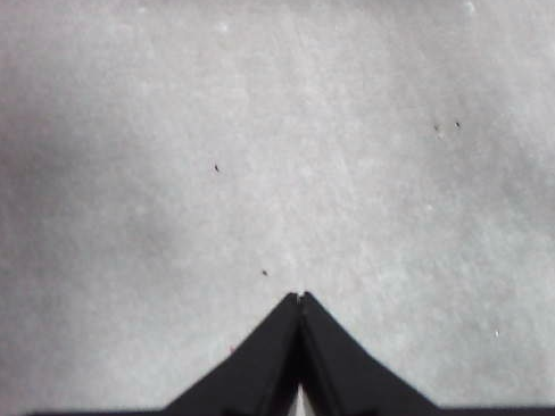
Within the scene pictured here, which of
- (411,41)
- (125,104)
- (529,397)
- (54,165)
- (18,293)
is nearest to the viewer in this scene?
(18,293)

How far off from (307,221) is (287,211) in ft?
0.051

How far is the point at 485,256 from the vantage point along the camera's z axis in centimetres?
39.5

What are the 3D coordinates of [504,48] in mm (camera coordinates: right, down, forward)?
(214, -151, 480)

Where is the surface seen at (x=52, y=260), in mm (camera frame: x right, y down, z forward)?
(-118, 28, 280)

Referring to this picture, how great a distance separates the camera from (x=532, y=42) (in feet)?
1.640

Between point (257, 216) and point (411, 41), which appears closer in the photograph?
point (257, 216)

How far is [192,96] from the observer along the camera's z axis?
0.340 meters

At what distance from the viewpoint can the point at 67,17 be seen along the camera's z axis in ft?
1.062

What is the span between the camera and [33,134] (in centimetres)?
29.5

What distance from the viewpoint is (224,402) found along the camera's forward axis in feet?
0.266

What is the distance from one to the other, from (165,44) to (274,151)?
3.93 inches

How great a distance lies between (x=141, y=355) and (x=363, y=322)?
0.141 m

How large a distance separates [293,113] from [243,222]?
0.304 feet

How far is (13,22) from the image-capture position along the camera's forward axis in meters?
0.310

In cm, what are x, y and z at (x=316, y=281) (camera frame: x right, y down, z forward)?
(2.5, 4.8, 33.4)

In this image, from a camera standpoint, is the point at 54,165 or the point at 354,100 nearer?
the point at 54,165

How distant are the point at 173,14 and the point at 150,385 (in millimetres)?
238

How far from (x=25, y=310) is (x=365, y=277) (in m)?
0.204

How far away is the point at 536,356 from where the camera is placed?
38.4 cm

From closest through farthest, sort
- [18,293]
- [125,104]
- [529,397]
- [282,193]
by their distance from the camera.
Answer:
[18,293] → [125,104] → [282,193] → [529,397]

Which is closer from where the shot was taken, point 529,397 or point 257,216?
point 257,216

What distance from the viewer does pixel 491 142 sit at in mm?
436
